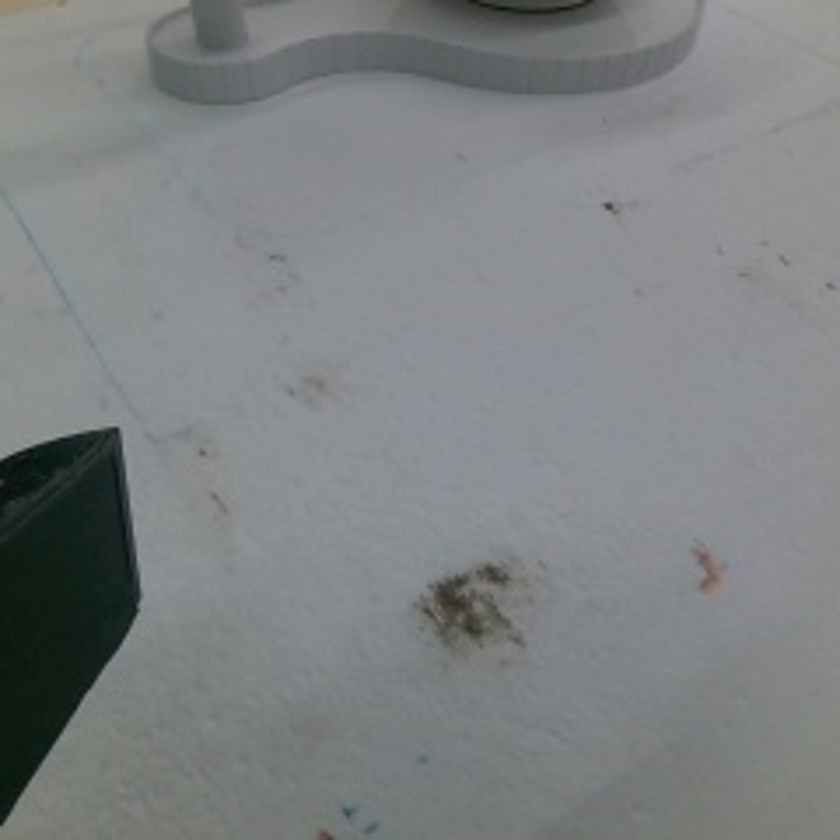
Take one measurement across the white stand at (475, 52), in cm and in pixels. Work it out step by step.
Actual size ≈ 22.6 cm
Endpoints: (152, 52), (687, 52)
Size in the image = 687 - 152 = 535 px
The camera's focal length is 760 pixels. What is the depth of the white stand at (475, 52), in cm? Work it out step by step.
Depth = focal length · actual size / size in the image = 760 · 22.6 / 535 = 32.1 cm
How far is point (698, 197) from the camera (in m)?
0.27
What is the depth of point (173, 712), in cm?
14.3
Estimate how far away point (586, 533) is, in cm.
17.3
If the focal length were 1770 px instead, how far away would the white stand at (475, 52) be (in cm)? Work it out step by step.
Depth = focal length · actual size / size in the image = 1770 · 22.6 / 535 = 74.8 cm
